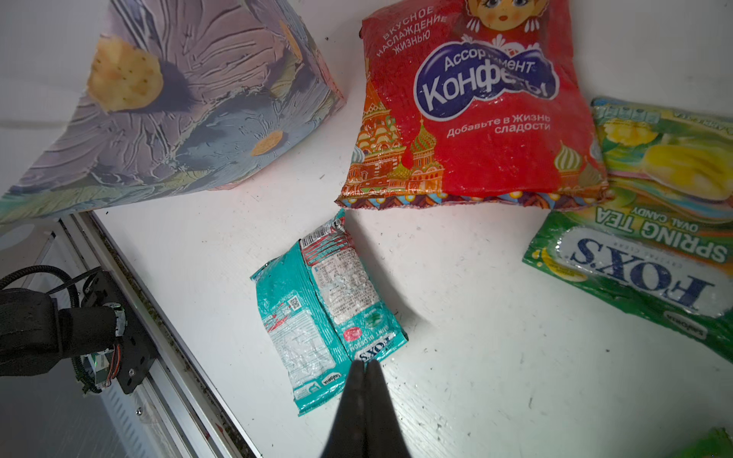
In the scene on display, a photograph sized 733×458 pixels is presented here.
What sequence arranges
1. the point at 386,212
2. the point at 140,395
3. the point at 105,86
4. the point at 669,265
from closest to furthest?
the point at 105,86
the point at 669,265
the point at 386,212
the point at 140,395

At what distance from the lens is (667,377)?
19.0 centimetres

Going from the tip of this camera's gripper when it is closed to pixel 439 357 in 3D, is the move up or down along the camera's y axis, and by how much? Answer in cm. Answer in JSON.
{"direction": "down", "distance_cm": 6.6}

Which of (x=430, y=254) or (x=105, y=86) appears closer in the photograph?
(x=105, y=86)

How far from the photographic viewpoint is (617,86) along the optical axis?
23.3cm

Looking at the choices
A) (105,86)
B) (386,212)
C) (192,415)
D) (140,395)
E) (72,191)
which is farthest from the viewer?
(140,395)

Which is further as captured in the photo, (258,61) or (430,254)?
(430,254)

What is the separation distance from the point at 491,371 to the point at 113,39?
31.8 centimetres

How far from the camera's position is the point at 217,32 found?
13.1cm

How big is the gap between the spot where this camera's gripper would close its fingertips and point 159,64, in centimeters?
16.3

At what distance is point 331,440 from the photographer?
0.062 meters

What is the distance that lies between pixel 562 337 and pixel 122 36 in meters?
0.333

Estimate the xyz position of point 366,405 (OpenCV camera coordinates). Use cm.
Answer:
(0.1, 4.6, 7.1)

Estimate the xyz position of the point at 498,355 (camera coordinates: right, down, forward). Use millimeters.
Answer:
(120, 108, 229)

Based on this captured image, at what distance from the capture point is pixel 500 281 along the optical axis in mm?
238

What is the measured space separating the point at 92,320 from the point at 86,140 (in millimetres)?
384

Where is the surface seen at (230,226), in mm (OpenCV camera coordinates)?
(-192, 1, 367)

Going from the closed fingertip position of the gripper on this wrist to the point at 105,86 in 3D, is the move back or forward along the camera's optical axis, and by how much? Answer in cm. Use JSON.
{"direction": "forward", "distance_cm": 2.3}

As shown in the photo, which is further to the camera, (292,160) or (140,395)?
(140,395)

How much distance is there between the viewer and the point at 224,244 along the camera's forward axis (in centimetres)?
36.5

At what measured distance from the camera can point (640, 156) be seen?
0.192 metres

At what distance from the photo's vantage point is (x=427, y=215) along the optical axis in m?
0.272

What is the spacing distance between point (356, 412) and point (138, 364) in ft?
1.540

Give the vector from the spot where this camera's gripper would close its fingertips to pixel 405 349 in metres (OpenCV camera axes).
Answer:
(0.041, 0.065, 0.162)

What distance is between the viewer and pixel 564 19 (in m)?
0.223

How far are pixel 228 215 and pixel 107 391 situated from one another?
32.7 cm

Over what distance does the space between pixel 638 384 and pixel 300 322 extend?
10.97 inches
